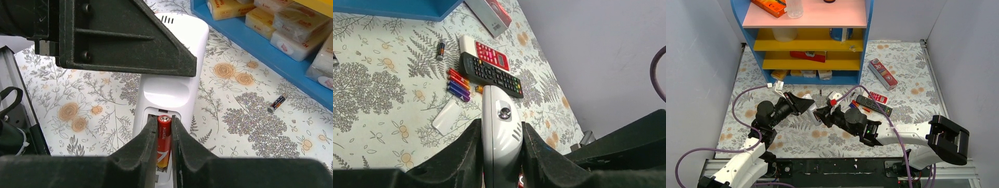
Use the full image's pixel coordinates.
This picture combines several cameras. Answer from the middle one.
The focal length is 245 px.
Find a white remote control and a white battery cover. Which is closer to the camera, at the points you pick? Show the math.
White remote control: pixel (500, 158), depth ≈ 10.9 cm
White battery cover: pixel (445, 117), depth ≈ 36.6 cm
Compare the depths: 10.9 < 36.6
Closer to the camera: white remote control
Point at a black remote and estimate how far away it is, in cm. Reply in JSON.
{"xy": [492, 74], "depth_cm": 46.9}
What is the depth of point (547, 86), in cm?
70.5
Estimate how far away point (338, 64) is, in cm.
27.3
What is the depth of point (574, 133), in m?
0.73
